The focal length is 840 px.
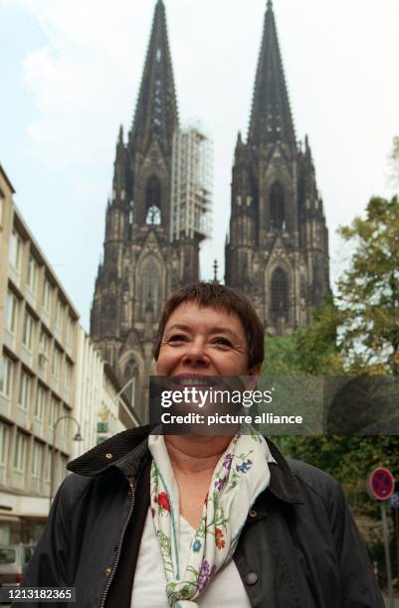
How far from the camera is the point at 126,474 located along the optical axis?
212 cm

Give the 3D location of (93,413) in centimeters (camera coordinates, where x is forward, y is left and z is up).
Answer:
(4284, 541, -559)

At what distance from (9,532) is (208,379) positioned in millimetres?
27394

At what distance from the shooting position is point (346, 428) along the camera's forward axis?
2369 millimetres

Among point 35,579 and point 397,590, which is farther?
point 397,590

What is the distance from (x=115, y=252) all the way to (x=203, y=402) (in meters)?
71.3

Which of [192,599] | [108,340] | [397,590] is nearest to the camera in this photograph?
[192,599]

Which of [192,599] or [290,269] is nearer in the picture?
[192,599]

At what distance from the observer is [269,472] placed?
2129mm

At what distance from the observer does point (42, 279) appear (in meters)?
30.7

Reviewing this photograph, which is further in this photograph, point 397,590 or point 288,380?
point 397,590

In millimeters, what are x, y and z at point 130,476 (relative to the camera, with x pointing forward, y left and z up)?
(2127, 173, -436)

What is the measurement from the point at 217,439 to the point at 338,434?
1.22 ft

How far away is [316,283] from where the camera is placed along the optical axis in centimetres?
7194

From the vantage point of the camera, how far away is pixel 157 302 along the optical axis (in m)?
72.9

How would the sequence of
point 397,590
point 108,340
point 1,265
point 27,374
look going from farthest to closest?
point 108,340, point 27,374, point 1,265, point 397,590

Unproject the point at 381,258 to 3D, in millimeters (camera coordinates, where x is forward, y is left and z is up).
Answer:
(19078, -4123, 1025)

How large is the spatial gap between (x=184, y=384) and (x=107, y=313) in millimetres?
69241

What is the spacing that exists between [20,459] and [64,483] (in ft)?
88.2

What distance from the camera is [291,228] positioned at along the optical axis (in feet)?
244

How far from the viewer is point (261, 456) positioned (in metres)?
2.16

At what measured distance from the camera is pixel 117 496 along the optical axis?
2137 millimetres

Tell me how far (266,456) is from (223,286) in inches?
19.0
